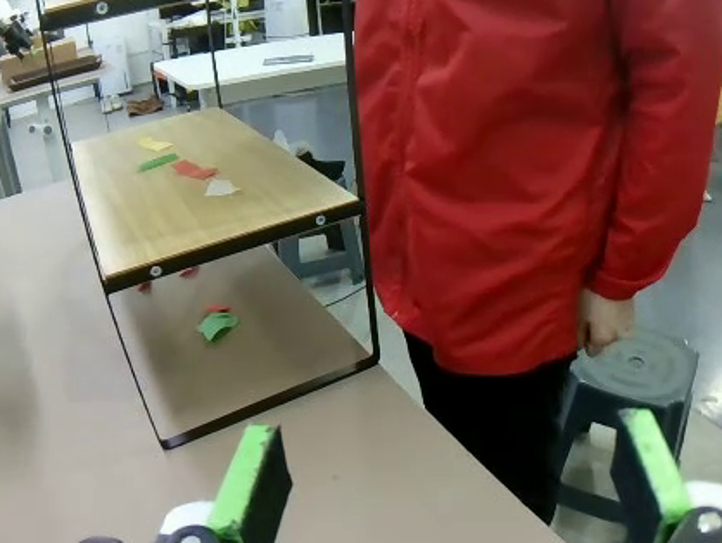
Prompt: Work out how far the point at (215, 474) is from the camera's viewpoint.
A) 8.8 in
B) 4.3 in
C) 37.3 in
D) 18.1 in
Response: D

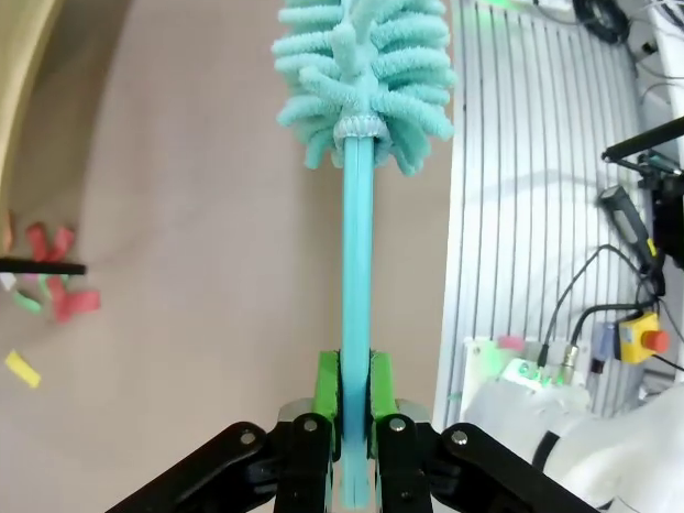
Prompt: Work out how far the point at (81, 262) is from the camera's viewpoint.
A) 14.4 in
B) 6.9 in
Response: A

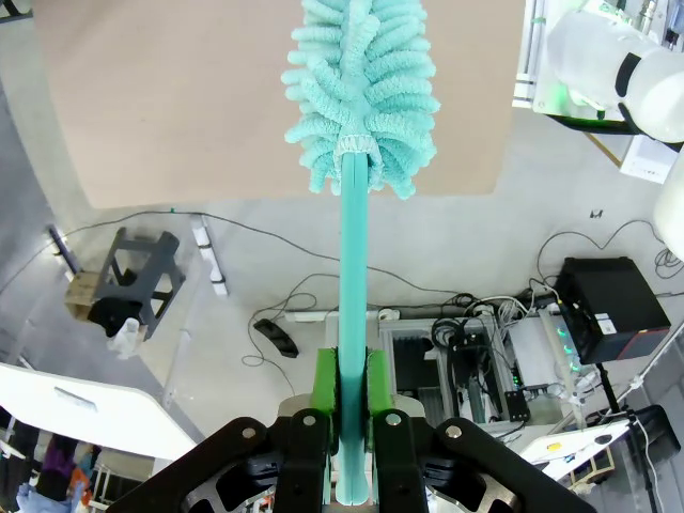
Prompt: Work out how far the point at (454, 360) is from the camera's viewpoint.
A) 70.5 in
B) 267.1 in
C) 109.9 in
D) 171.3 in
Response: A

